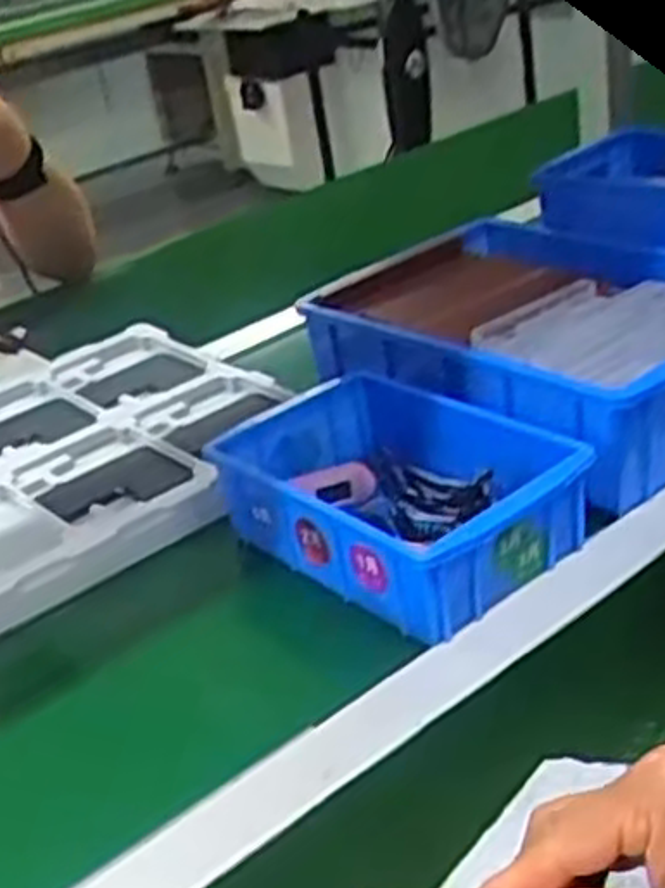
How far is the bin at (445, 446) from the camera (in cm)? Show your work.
Opposite edges: (210, 443), (561, 559)
Actual size ≈ 22.8 cm
Size in pixels = √((561 - 210)² + (559 - 443)²) = 370 px
Focal length ≈ 1160 px
Depth = focal length × actual size / size in pixels = 1160 × 22.8 / 370 = 71.5 cm
